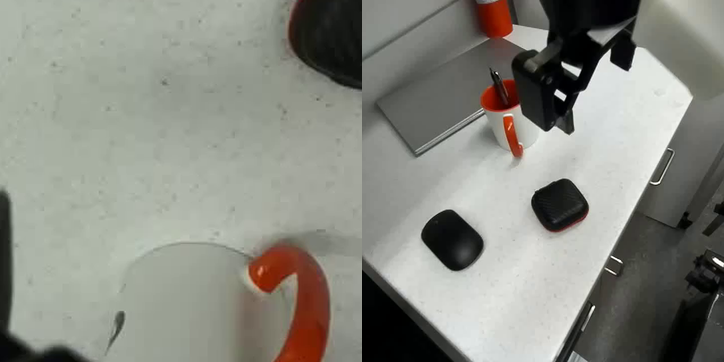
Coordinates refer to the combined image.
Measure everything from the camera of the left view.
Input: Estimate the distance between the camera and the mug cup @ <189, 315>.
Output: 365 mm
Input: Next: depth of pixel <338, 340> minus depth of pixel <8, 16>.
Output: 82 mm
Input: From where this photo was taken, how far away is pixel <301, 265>?
Output: 366 mm
Input: Which of these two is further from the camera: pixel <9, 1>, pixel <7, 259>?
Output: pixel <9, 1>
